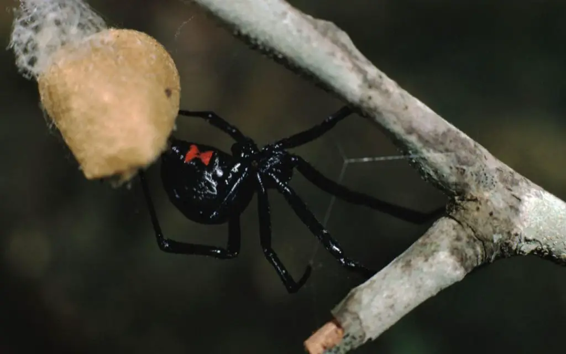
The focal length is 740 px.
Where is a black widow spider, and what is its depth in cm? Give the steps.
Location: (246, 177)
Edges: (140, 174), (436, 215)
Size in the image = √((436 − 140)² + (215 − 174)²) = 299 px
Physical size ≈ 3.0 cm
Distance = focal length × physical size ÷ size in the image = 740 × 3.0 ÷ 299 = 7.4 cm
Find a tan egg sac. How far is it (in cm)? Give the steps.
Location: (113, 101)
Edges: (104, 30), (121, 181)
Size in the image = √((121 − 104)² + (181 − 30)²) = 152 px
Physical size ≈ 1.1 cm
Distance = focal length × physical size ÷ size in the image = 740 × 1.1 ÷ 152 = 5.4 cm
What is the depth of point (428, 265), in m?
0.054
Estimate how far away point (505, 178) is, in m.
0.057
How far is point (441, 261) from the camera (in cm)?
5.4
